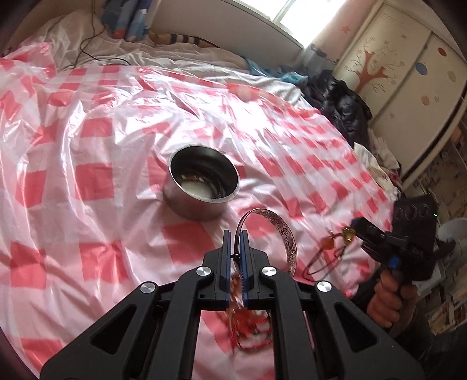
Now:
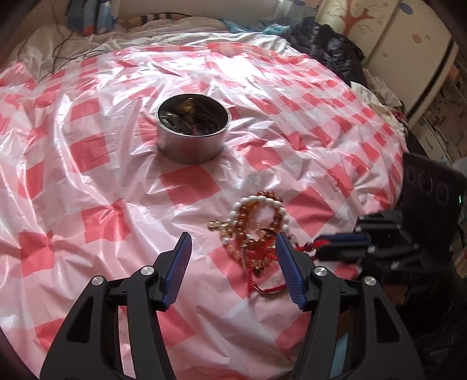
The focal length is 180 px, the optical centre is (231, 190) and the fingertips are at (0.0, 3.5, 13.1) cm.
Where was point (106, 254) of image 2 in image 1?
[103, 295]
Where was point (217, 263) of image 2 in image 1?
[206, 322]
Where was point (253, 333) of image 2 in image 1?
[229, 379]
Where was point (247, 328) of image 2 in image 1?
[225, 376]
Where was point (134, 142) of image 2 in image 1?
[141, 184]
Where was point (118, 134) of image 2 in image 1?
[126, 170]
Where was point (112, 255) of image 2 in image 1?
[109, 297]
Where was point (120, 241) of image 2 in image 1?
[117, 284]
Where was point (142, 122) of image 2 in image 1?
[151, 162]
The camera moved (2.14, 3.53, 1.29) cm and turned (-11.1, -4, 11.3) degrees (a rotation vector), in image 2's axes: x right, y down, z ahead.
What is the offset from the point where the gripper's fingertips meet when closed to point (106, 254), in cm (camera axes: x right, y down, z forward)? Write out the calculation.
In image 1: (103, 295)
Lens distortion: large, but it mostly cancels out here
Corrected for the turn = (103, 295) rotated by (11.1, 4, -11.3) degrees = (148, 268)
Parallax in x = 148 - 106 = 42 px
Pixels from centre = 148 - 231 = -83 px
Depth = (focal length * move right - pixels from centre * move ahead) / parallax = (180 * 2.14 - (-83) * 1.29) / 42 = (385.2 - (-107.07)) / 42 = 492.27 / 42 = 11.7 cm
Right of the camera ≈ -10.5 cm
Down from the camera ≈ 5.4 cm
From the fingertips = (right, down, depth) - fingertips = (-10.5, 5.4, 11.7) - (0.0, 3.5, 13.1) = (-10.5, 1.9, -1.4) cm
Between the fingers? no
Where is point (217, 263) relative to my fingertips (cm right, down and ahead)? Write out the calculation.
In image 1: (206, 322)
Lens distortion: large, but it mostly cancels out here
Corrected for the turn = (206, 322) rotated by (11.1, 4, -11.3) degrees = (241, 275)
Parallax in x = 241 - 217 = 24 px
Pixels from centre = 241 - 231 = 10 px
Depth = (focal length * move right - pixels from centre * move ahead) / parallax = (180 * 2.14 - 10 * 1.29) / 24 = (385.2 - 12.9) / 24 = 372.3 / 24 = 15.5 cm
Right of the camera ≈ -1.3 cm
Down from the camera ≈ 6.7 cm
From the fingertips = (right, down, depth) - fingertips = (-1.3, 6.7, 15.5) - (0.0, 3.5, 13.1) = (-1.3, 3.2, 2.4) cm
Between the fingers? no
